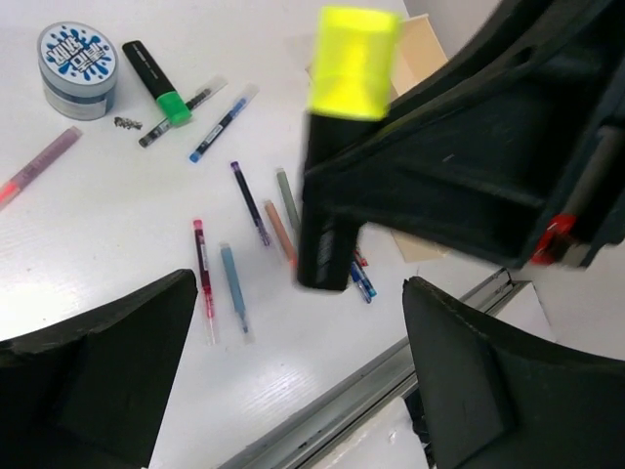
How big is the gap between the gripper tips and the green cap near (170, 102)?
about 0.362 m
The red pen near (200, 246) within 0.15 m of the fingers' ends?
no
